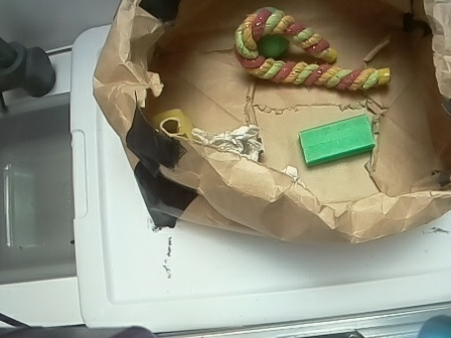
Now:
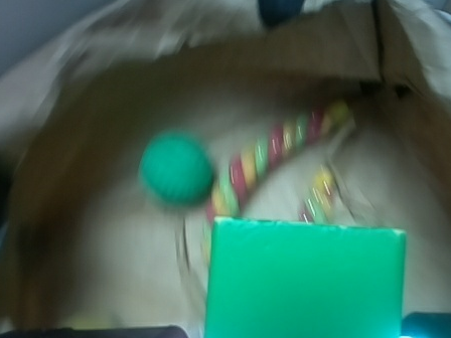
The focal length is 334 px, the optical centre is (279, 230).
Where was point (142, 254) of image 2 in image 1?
[223, 85]
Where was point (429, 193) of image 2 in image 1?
[423, 108]
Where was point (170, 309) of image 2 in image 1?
[230, 124]
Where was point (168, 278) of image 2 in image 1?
[235, 105]
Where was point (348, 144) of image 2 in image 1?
[381, 59]
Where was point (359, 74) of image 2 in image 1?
[399, 6]
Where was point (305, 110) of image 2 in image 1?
[360, 27]
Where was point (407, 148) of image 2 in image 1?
[419, 74]
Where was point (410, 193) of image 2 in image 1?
[410, 104]
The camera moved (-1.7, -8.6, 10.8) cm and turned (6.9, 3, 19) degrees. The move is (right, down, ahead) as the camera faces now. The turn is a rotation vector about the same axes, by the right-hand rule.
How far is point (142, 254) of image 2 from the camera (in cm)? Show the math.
In image 1: (223, 85)
Lens distortion: small
Corrected for the turn = (223, 85) rotated by (-6.9, -3, -19) degrees = (171, 156)
Shift in y = 156 − 254 = -98 px
Pixels from centre = 156 − 230 = -74 px
Depth = (focal length × move down − pixels from centre × move ahead) / shift = (334 × (-8.6) − (-74) × 10.8) / (-98) = (-2872.4 − (-799.2)) / (-98) = -2073.2 / (-98) = 21.2 cm
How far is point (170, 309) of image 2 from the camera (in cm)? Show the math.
In image 1: (230, 124)
Lens distortion: small
Corrected for the turn = (230, 124) rotated by (-6.9, -3, -19) degrees = (189, 189)
Shift in y = 189 − 309 = -120 px
Pixels from centre = 189 − 230 = -41 px
Depth = (focal length × move down − pixels from centre × move ahead) / shift = (334 × (-8.6) − (-41) × 10.8) / (-120) = (-2872.4 − (-442.8)) / (-120) = -2429.6 / (-120) = 20.2 cm
